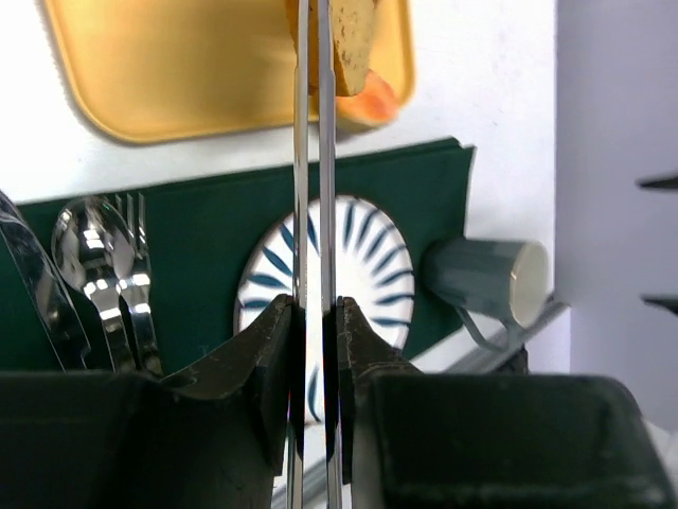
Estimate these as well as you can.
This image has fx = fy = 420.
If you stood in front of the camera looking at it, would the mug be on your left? Yes
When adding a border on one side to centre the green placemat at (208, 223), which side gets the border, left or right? Left
